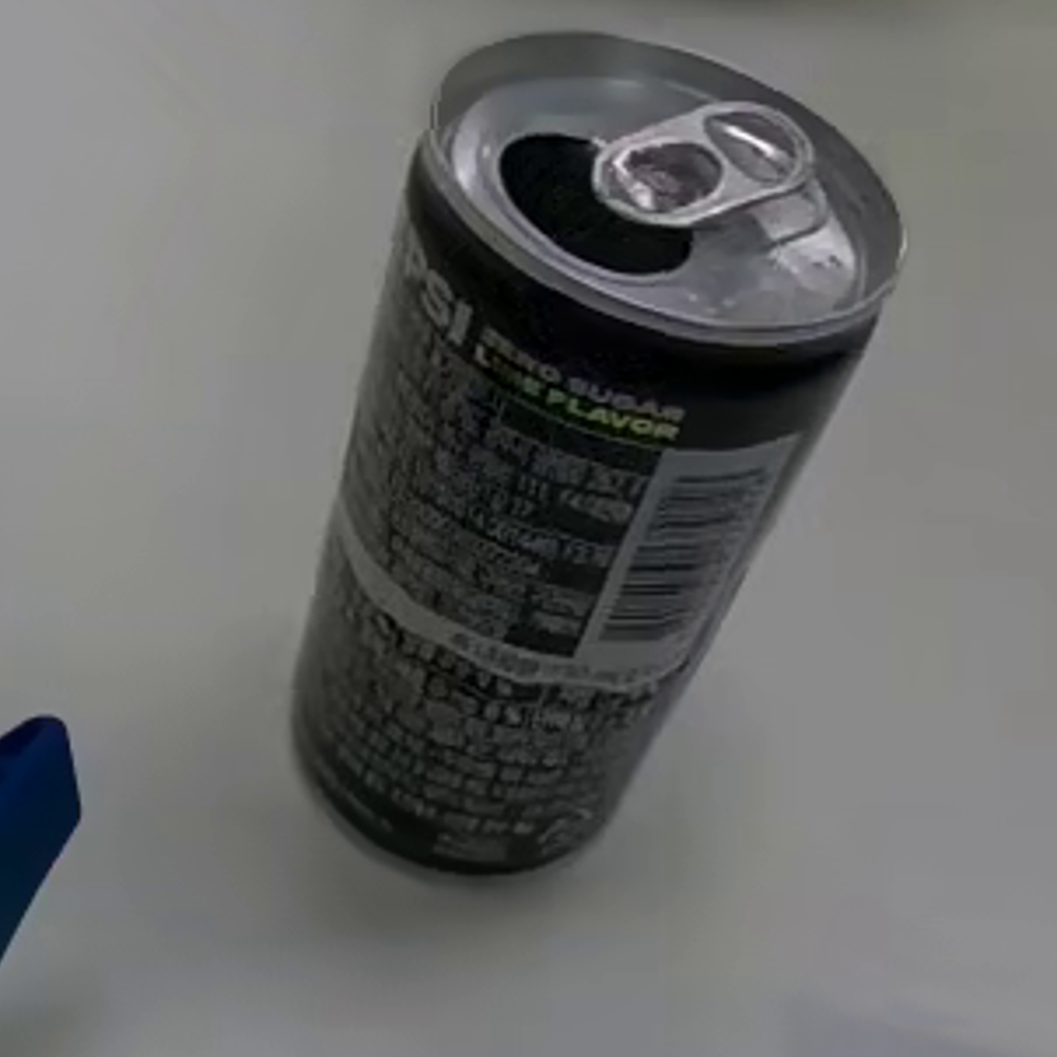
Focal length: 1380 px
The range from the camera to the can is 13 cm.
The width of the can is 5 cm.
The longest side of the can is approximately 12 cm.
